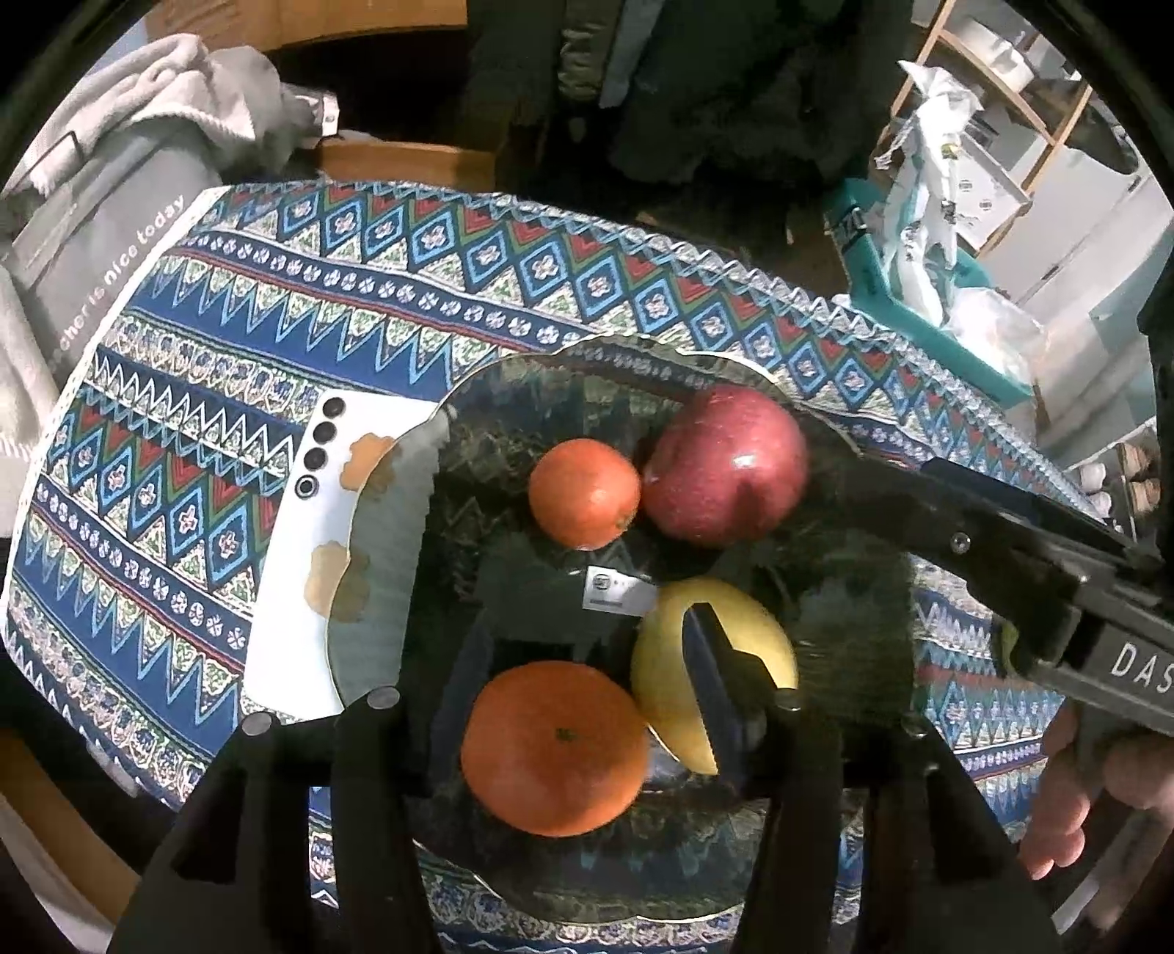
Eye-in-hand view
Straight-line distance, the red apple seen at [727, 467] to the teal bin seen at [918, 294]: 18.8in.
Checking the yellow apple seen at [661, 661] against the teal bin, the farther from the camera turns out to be the teal bin.
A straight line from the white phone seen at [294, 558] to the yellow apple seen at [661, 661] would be 6.3in long.
